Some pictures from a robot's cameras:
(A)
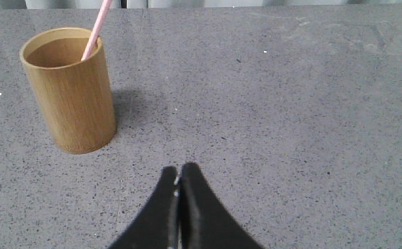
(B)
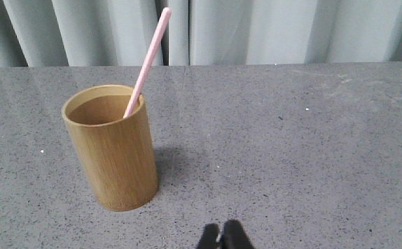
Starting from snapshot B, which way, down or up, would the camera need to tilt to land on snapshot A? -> down
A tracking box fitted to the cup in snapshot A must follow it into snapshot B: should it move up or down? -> down
